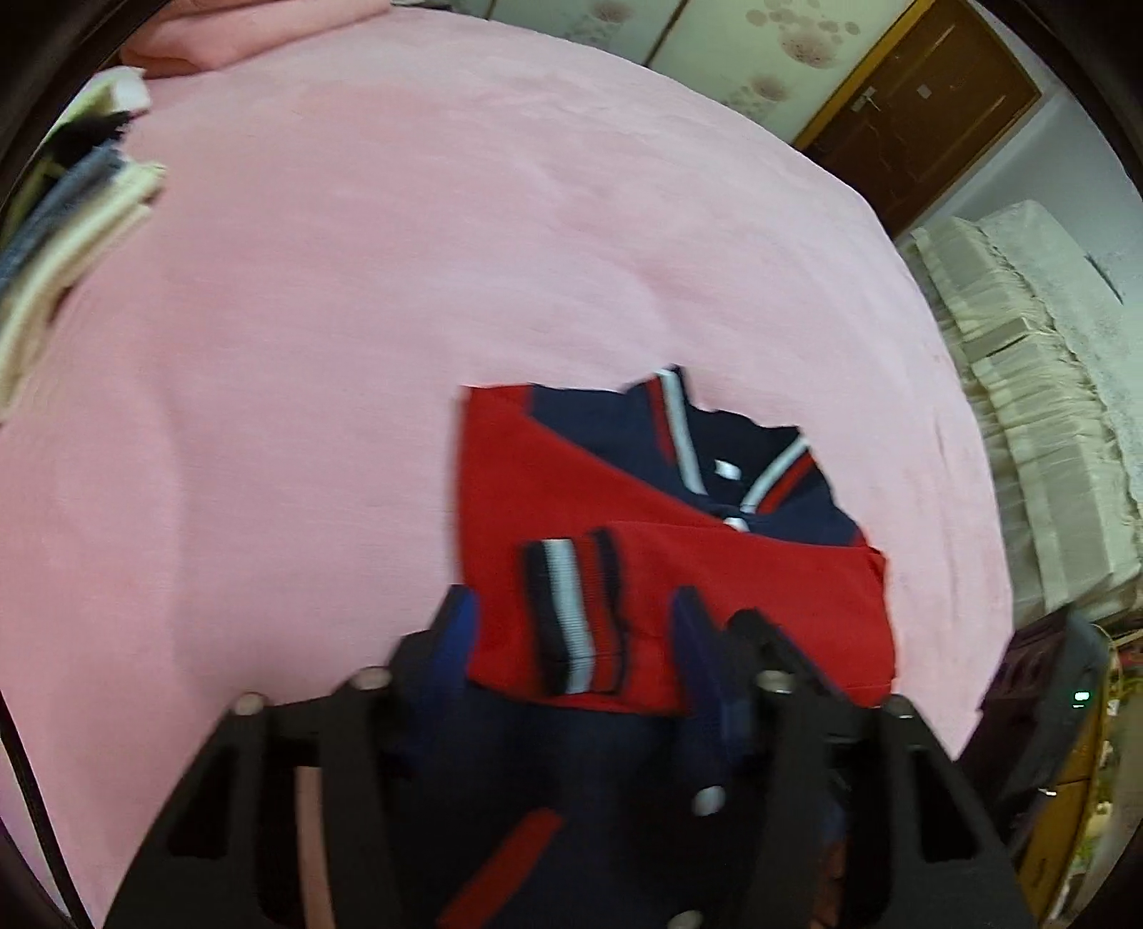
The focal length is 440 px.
Query: What is the distance between the camera and the pink blanket @ x=402, y=208?
[A] 136 mm
[B] 40 mm
[C] 73 mm
[D] 251 mm
Result: [D]
Query: What's the actual width across the striped cuff?
[A] 68 mm
[B] 20 mm
[C] 11 mm
[D] 37 mm
Result: [D]
Query: Estimate the real-world distance between the striped cuff @ x=569, y=575 and the pink blanket @ x=402, y=208.
[A] 162 mm
[B] 268 mm
Result: [B]
Query: Please tell me the depth of the striped cuff as seen from the camera.
[A] 97 mm
[B] 185 mm
Result: [B]
